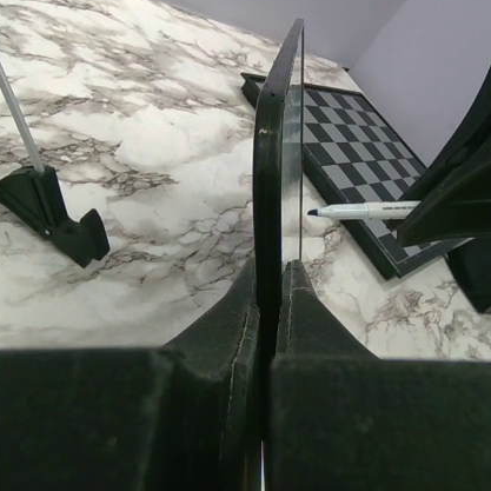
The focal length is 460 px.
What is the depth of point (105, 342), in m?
0.271
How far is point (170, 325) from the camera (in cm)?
30.5
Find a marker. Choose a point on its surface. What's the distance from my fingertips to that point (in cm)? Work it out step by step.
Where the fingertips would meet: pixel (276, 272), depth ≈ 14.9 cm
Marker: pixel (359, 211), depth ≈ 25.4 cm
Ahead = object depth − fingertip depth = 25.4 − 14.9 = 10.5 cm
Right of the fingertips ≈ 4.1 cm
Down from the fingertips ≈ -2.0 cm
Distance = √(ahead² + right² + down²) = √(10.5² + 4.1² + (-2.0)²) = 11.4 cm
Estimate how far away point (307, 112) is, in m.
0.622
